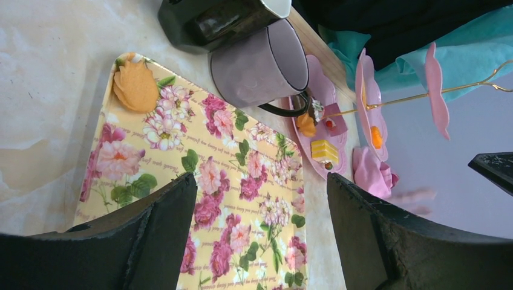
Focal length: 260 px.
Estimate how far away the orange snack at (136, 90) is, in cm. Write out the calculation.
True span ≈ 3.8 cm
Opposite edges: (136, 63), (136, 112)
Span in the image = 112 - 63 = 49 px
Distance = focal length * true span / span in the image = 260 * 3.8 / 49 = 20.2 cm
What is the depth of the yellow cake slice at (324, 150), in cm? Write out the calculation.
True span ≈ 4.4 cm
Opposite edges: (324, 140), (324, 163)
Span in the image = 163 - 140 = 23 px
Distance = focal length * true span / span in the image = 260 * 4.4 / 23 = 49.7 cm
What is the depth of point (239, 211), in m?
0.289
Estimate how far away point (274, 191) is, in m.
0.356
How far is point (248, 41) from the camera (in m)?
0.267
